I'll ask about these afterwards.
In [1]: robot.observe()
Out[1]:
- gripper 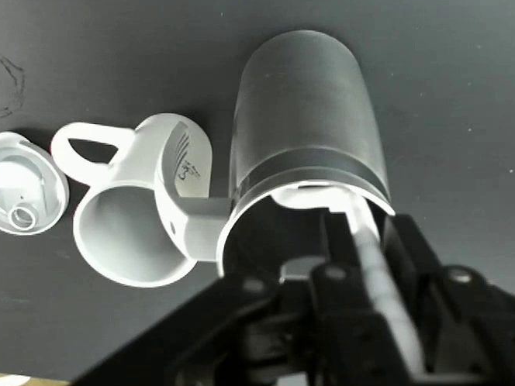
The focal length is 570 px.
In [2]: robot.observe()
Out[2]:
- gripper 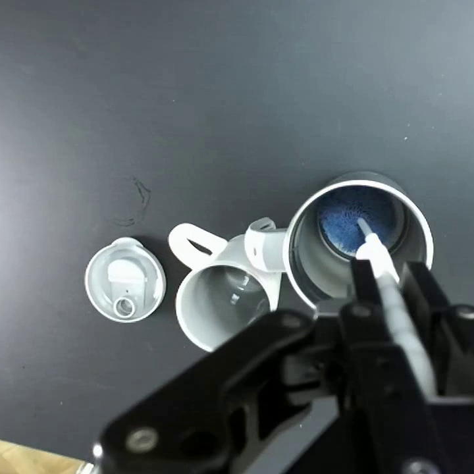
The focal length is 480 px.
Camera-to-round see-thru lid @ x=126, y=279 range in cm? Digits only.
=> 52.8
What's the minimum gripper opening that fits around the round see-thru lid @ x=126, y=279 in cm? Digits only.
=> 8.7
